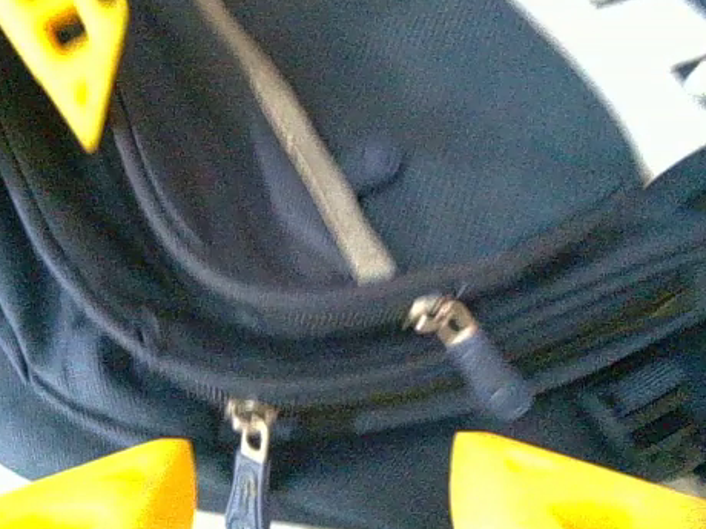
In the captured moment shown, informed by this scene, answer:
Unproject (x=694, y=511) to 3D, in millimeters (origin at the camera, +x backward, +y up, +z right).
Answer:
(-69, -27, 37)

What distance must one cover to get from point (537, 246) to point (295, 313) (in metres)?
0.068

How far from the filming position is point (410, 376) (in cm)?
16.4

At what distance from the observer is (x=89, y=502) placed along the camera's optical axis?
0.070 metres

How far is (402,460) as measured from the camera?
17.5 cm

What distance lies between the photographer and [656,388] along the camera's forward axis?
191mm

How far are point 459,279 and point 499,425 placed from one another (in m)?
0.050

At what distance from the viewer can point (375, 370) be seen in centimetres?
15.9

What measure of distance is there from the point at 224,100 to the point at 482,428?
0.123 m

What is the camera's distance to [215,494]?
171 mm

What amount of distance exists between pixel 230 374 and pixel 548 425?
3.84 inches

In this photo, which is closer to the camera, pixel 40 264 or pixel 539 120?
pixel 40 264

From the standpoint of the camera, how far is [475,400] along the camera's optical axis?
173 mm

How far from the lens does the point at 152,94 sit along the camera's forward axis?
0.171 meters

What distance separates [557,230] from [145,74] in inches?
4.97

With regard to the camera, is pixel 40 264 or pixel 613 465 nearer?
pixel 40 264

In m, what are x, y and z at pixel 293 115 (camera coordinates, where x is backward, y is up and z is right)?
(-0.179, 0.044, -0.018)

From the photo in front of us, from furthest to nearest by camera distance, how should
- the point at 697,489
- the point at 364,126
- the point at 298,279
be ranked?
the point at 697,489
the point at 364,126
the point at 298,279

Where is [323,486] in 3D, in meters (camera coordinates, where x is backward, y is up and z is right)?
(-0.169, -0.061, -0.008)

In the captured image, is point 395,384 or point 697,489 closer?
point 395,384

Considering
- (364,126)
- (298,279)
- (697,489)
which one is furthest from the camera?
(697,489)

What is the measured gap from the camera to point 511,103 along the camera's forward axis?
19.7 centimetres

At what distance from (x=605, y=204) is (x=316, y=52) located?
10.1cm
